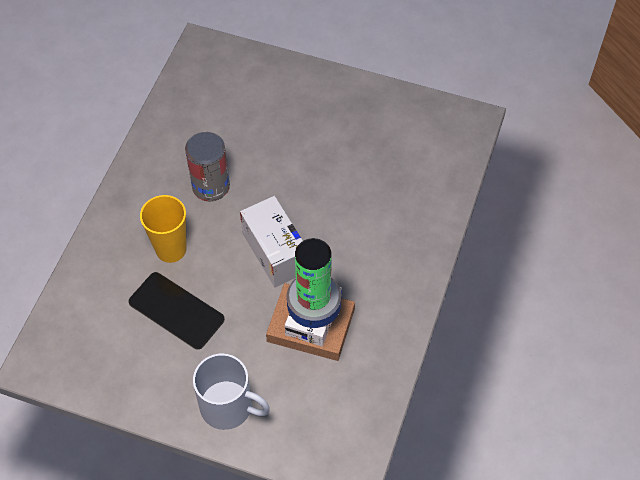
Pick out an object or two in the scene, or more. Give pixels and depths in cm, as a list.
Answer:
- cup [165,220]: 183.8 cm
- can [313,273]: 159.0 cm

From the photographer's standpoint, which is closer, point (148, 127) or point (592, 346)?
point (148, 127)

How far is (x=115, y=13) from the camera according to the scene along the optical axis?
2958mm

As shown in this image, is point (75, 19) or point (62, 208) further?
point (75, 19)

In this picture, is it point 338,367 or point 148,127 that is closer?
point 338,367

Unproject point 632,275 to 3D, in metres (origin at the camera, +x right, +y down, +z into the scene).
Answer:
(0.721, 0.082, 2.544)

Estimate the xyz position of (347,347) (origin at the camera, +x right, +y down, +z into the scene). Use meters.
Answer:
(0.044, 0.173, 1.773)

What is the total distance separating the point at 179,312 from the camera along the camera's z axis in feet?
5.895

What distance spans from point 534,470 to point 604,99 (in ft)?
3.309

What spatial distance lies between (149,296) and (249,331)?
17.7 cm

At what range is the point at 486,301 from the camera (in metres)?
2.510

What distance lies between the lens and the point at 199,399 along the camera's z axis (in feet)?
5.369

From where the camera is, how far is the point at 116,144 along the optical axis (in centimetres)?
273.7

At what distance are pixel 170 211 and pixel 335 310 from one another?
1.099 ft

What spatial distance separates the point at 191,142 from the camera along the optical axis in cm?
183.1

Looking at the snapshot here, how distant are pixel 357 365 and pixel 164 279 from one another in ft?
1.156

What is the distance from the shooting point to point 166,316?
1793 millimetres

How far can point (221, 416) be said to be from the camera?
1655mm
